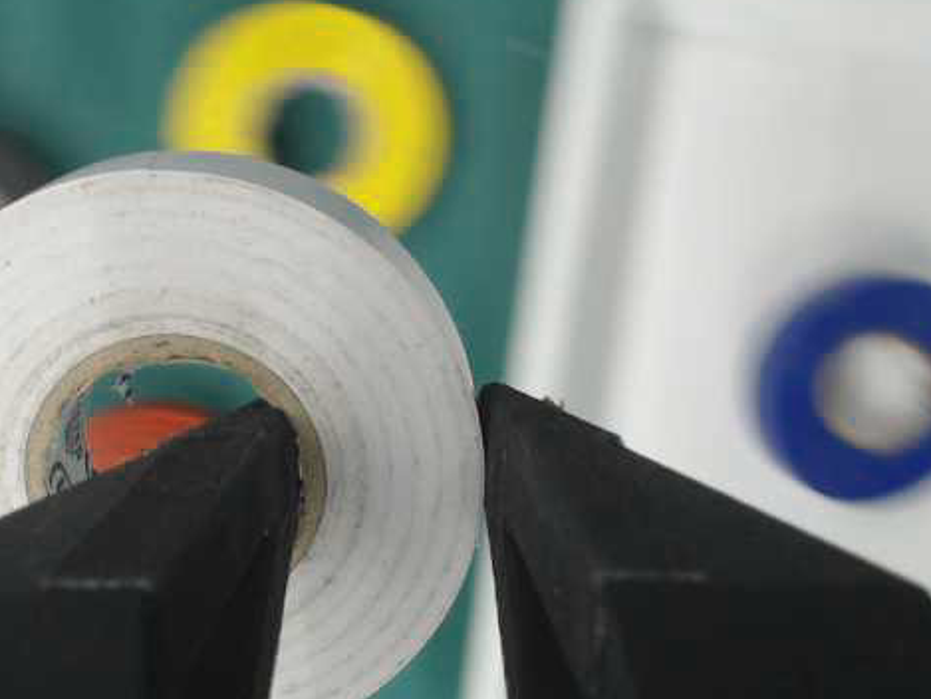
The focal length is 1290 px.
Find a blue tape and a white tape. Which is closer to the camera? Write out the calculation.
Blue tape: pixel (916, 312), depth ≈ 40.4 cm
White tape: pixel (233, 253), depth ≈ 13.5 cm
Compare the depths: 13.5 < 40.4
Closer to the camera: white tape
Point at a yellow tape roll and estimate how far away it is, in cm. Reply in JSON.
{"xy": [272, 50], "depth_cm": 36.2}
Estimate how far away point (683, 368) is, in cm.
41.9
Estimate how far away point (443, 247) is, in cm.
40.1
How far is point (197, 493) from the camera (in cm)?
11.1
